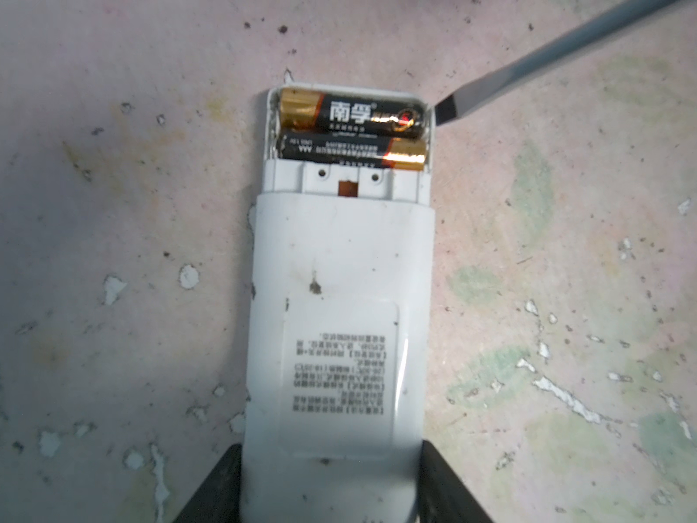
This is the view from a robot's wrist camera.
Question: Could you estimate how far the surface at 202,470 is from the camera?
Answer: 8.9 cm

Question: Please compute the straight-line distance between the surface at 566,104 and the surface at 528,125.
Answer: 1.8 cm

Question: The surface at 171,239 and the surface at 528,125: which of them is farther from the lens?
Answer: the surface at 528,125

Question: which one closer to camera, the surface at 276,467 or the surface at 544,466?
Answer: the surface at 276,467

